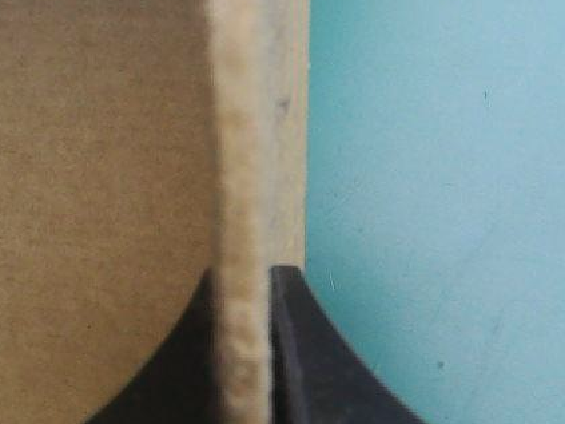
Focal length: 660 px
**Question:** Judge whether the point at (374,392) lies more than 20 centimetres away from the camera.
**Answer:** no

**Question:** Check whether the distance from the camera to the point at (530,264) is below 30 centimetres.
**Answer:** no

**Question:** need distance the point at (374,392) to the point at (452,126)
Reply in plain English.
**Answer:** I get 36.8 centimetres.

**Question:** Let me know the depth of the point at (452,126). Reply in plain English.
**Answer:** It's roughly 43.0 centimetres from the lens.

**Question:** What's the depth to the point at (492,39)? Reply in plain English.
**Answer:** Maybe 43.9 centimetres.

